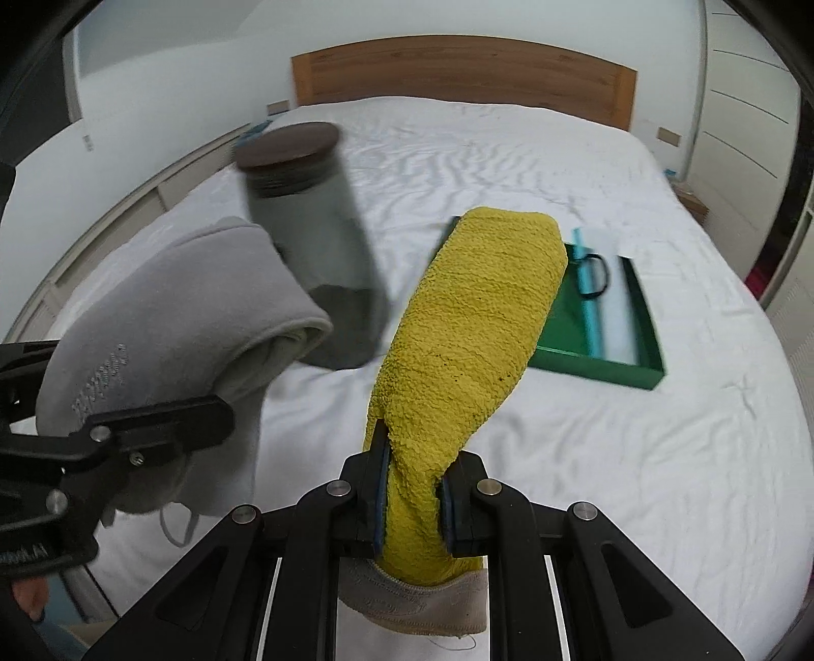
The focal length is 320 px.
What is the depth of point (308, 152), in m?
0.214
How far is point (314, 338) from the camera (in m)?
0.130
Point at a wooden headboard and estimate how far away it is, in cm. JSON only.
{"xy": [490, 83], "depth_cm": 110.6}
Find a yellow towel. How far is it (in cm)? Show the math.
Location: (470, 327)
Endpoints: (379, 371), (498, 405)
Size in the image = √((498 - 379)² + (405 - 371)²) = 124 px
Real size ≈ 3.8 cm
Depth = focal length × real size / size in the image = 320 × 3.8 / 124 = 9.8 cm
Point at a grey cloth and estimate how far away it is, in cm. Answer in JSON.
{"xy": [213, 315], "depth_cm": 9.1}
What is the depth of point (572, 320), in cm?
35.6
